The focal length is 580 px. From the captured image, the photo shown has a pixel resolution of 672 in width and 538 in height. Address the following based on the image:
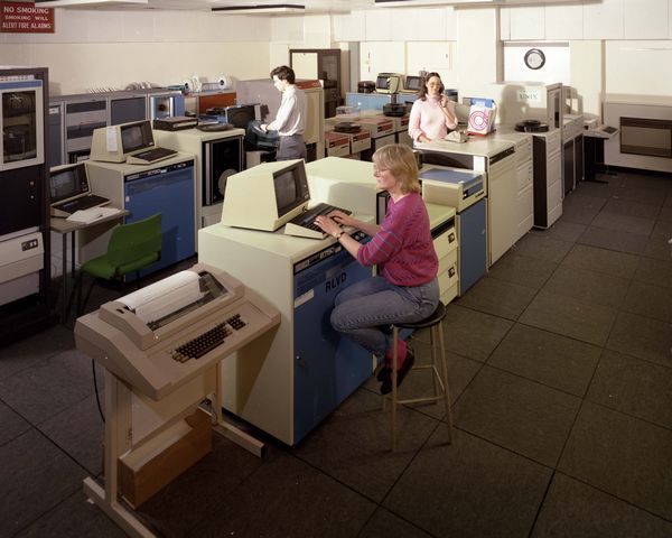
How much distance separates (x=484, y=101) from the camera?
5445mm

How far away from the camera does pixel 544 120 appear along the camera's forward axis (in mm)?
5793

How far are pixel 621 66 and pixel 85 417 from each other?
25.9ft

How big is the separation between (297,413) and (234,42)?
9.10 metres

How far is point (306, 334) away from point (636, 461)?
1649 millimetres

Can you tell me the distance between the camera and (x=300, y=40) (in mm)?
10961

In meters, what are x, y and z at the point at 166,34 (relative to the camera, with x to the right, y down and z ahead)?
(-2.68, -3.70, 9.16)

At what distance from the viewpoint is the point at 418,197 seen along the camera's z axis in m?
2.65

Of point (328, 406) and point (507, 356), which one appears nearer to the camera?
point (328, 406)

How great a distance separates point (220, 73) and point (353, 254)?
8.48 metres

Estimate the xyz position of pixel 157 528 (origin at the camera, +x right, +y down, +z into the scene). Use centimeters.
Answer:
(-73, 106, 237)

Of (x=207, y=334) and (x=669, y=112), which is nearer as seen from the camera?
(x=207, y=334)

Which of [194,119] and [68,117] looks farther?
[68,117]

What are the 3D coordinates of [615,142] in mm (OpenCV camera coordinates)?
(3951, -1782, 8219)

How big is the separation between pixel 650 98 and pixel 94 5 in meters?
7.19

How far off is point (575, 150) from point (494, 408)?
17.4ft

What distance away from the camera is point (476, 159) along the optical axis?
462 cm

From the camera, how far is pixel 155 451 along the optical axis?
256 cm

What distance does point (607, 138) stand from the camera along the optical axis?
7574mm

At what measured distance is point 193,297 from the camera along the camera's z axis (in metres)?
2.41

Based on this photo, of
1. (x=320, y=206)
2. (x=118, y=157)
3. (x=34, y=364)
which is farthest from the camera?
(x=118, y=157)

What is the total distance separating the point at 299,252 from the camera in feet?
8.38

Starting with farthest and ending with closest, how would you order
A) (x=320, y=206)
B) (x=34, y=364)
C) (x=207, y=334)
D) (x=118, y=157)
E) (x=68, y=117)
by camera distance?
(x=68, y=117) > (x=118, y=157) > (x=34, y=364) > (x=320, y=206) > (x=207, y=334)
